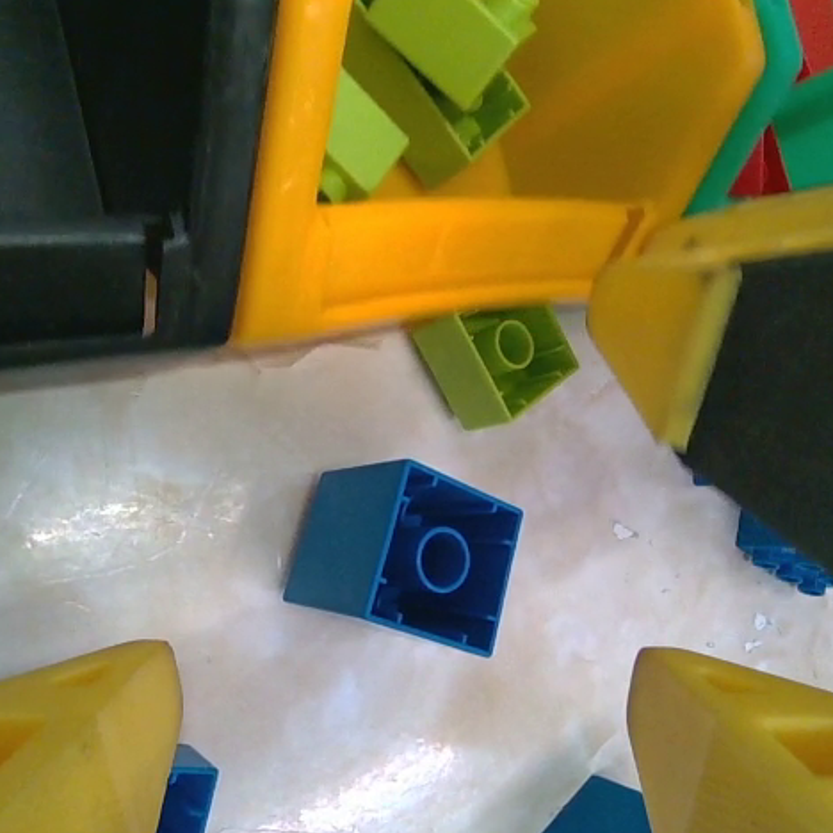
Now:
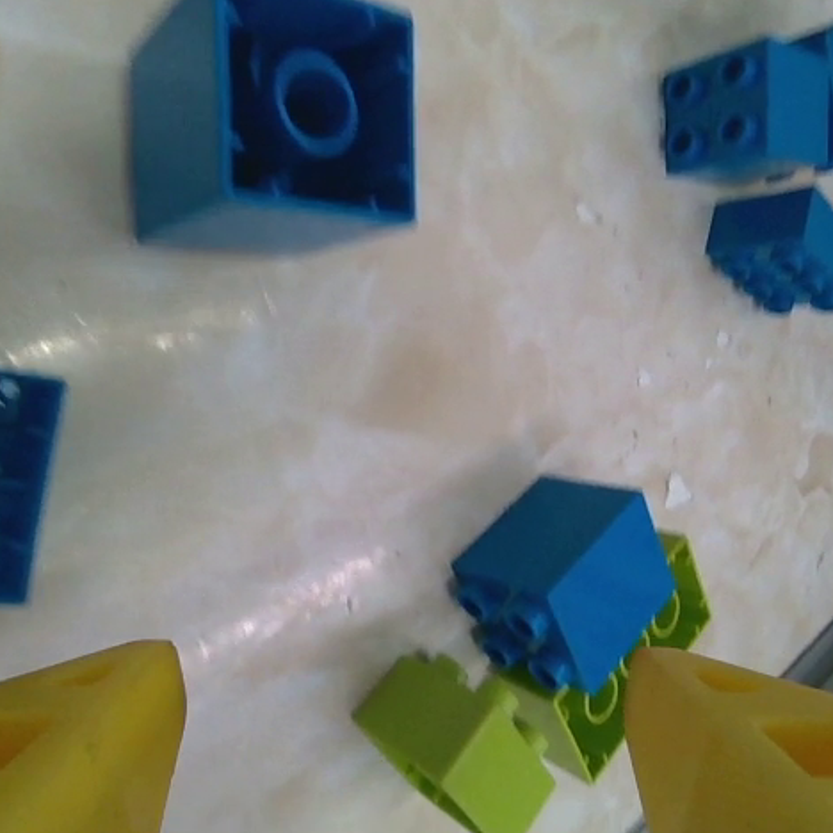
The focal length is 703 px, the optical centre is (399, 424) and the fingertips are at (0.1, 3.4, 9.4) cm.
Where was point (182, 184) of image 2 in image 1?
[331, 584]
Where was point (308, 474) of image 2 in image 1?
[386, 796]
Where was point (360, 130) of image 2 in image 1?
[467, 575]
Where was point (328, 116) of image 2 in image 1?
[449, 569]
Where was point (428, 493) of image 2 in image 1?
[490, 803]
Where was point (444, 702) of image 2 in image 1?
out of view
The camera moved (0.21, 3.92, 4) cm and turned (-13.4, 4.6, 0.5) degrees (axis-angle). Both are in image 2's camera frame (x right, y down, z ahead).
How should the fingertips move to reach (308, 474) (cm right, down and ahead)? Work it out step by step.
In image 1: (386, 796)
Lens distortion: small
Corrected for the turn = (386, 796) rotated by (13.4, -4.6, -0.5) degrees = (335, 607)
Shift in y = 607 − 474 = 133 px
Pixels from centre = 607 − 424 = 183 px
Depth = (focal length × move down − pixels from centre × move ahead) ÷ shift = (703 × 3.92 − 183 × 4) ÷ 133 = (2755.76 − 732) ÷ 133 = 2023.76 ÷ 133 = 15.2 cm
Right of the camera = (x − centre x) × depth ÷ focal length = (308 − 399) × 15.2 ÷ 703 = -2.0 cm
Down from the camera = (y − centre y) × depth ÷ focal length = (474 − 424) × 15.2 ÷ 703 = 1.1 cm
Offset = (right, down, depth) − fingertips = (-2.0, 1.1, 15.2) − (0.1, 3.4, 9.4) = (-2.1, -2.3, 5.8) cm
Between the fingers? no
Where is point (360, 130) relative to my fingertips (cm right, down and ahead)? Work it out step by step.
In image 1: (467, 575)
Lens distortion: small
Corrected for the turn = (467, 575) rotated by (13.4, -4.6, -0.5) degrees = (410, 408)
Shift in y = 408 − 130 = 278 px
Pixels from centre = 408 − 424 = -16 px
Depth = (focal length × move down − pixels from centre × move ahead) ÷ shift = (703 × 3.92 − (-16) × 4) ÷ 278 = (2755.76 − (-64)) ÷ 278 = 2819.76 ÷ 278 = 10.1 cm
Right of the camera = (x − centre x) × depth ÷ focal length = (360 − 399) × 10.1 ÷ 703 = -0.6 cm
Down from the camera = (y − centre y) × depth ÷ focal length = (130 − 424) × 10.1 ÷ 703 = -4.2 cm
Offset = (right, down, depth) − fingertips = (-0.6, -4.2, 10.1) − (0.1, 3.4, 9.4) = (-0.7, -7.6, 0.7) cm
Between the fingers? no
